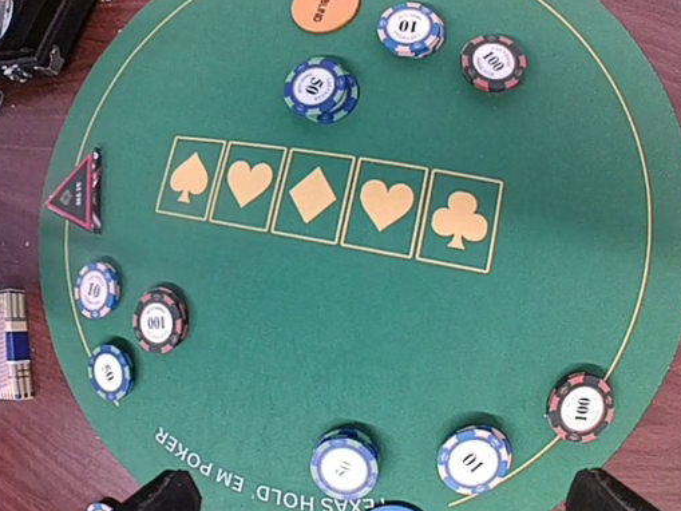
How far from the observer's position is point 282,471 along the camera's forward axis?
262 mm

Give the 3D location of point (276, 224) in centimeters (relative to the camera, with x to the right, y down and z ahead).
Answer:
(-4.0, -2.0, 28.1)

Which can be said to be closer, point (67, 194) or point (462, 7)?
point (462, 7)

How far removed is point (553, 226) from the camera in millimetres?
246

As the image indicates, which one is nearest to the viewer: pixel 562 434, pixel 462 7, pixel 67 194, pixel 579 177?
pixel 562 434

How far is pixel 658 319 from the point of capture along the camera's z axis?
22.5 cm

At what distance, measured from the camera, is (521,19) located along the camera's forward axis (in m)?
0.263

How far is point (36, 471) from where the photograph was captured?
308 mm

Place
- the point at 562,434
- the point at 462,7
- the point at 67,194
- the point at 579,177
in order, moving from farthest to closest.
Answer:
1. the point at 67,194
2. the point at 462,7
3. the point at 579,177
4. the point at 562,434

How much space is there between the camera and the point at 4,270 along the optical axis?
0.336 m

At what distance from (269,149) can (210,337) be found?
0.417 feet

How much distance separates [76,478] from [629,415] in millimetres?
406

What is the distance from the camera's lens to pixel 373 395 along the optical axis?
0.842 feet

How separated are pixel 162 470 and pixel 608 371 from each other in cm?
30.0

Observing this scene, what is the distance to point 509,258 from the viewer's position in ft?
0.818

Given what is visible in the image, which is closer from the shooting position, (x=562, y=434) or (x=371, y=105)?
(x=562, y=434)

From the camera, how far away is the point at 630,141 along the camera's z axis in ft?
0.786

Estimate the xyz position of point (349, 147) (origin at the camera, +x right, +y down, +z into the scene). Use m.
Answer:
(0.005, -0.067, 0.277)

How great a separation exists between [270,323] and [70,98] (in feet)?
0.909

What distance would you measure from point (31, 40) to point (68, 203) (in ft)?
0.594

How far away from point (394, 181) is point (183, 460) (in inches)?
9.11

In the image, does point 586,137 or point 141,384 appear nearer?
point 586,137

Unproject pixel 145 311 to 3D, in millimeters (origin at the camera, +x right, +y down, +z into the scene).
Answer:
(-131, 36, 283)
